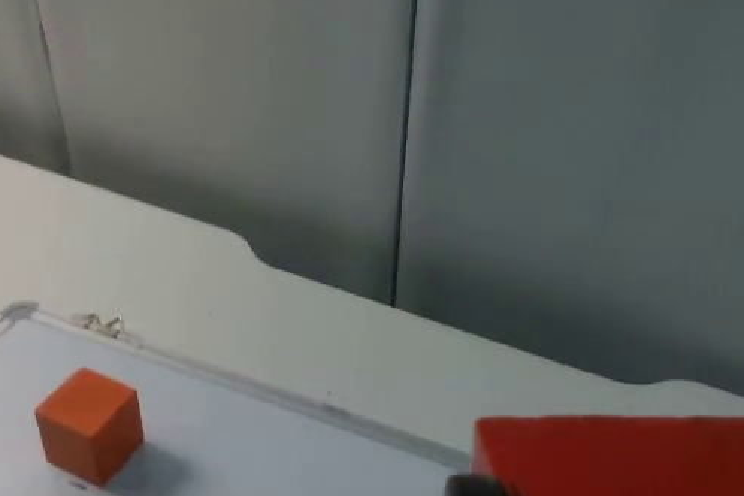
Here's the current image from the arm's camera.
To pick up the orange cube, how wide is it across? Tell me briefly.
My estimate is 8 cm.
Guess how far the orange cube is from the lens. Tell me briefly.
60 cm from the camera.
